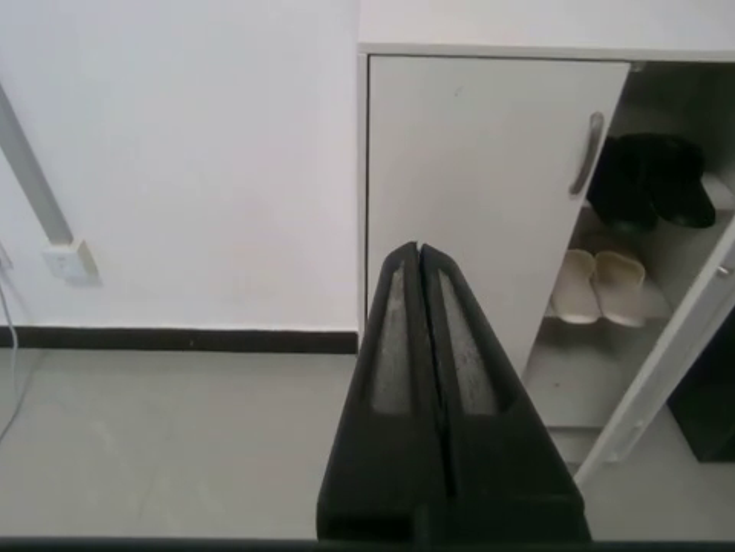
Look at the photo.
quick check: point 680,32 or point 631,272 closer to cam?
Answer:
point 680,32
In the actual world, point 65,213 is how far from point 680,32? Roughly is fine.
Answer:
1077 millimetres
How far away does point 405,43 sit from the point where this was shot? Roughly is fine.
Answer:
501 millimetres
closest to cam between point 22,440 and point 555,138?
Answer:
point 555,138
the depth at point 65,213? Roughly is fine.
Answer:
1025 millimetres
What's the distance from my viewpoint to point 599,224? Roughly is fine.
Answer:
994 millimetres
